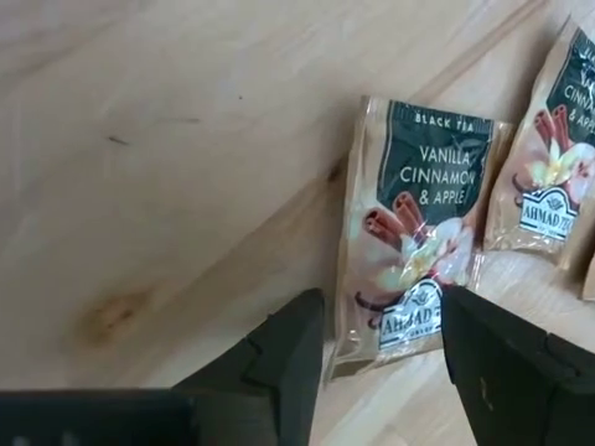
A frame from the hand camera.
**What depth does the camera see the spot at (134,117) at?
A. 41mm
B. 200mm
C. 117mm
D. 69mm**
D

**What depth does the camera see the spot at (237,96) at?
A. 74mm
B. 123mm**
A

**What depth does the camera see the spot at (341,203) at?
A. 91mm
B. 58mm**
A

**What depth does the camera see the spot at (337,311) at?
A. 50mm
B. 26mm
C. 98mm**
C

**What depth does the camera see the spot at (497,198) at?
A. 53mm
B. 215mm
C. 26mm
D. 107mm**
D

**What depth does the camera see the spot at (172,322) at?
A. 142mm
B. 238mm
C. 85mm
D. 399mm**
C

